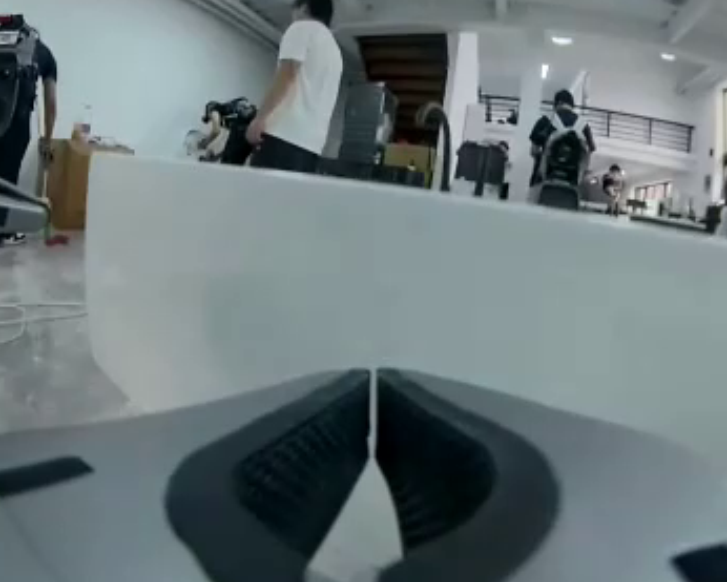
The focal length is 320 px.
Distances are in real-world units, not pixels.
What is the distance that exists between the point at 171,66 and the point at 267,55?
60.91 inches

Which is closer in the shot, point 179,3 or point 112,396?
point 112,396

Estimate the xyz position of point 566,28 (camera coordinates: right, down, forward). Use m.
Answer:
(2.054, -2.490, 2.095)

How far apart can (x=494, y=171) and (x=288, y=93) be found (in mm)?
2472

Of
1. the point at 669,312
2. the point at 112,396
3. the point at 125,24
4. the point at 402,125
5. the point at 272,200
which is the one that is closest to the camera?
the point at 669,312

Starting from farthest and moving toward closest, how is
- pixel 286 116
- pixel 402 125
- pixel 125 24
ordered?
1. pixel 402 125
2. pixel 125 24
3. pixel 286 116

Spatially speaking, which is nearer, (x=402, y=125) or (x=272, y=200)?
(x=272, y=200)

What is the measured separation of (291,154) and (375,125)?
2448 millimetres

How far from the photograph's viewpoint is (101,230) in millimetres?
615

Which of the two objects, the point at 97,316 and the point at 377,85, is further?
the point at 377,85

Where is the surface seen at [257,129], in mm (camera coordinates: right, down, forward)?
(-500, -718, 1290)

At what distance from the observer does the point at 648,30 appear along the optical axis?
5.796 feet

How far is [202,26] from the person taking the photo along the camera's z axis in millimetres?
2628

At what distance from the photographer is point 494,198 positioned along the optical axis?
99.08 inches

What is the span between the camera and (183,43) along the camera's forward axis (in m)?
2.568

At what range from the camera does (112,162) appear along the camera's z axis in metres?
0.550

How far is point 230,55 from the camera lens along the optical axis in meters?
3.112

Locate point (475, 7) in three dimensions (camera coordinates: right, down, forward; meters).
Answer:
(1.179, -2.870, 2.322)

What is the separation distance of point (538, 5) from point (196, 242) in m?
3.784

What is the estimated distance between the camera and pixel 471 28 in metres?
2.521

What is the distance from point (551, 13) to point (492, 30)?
655 mm

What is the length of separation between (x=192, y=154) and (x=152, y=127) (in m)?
0.538

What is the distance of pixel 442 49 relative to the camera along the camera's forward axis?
312.0cm
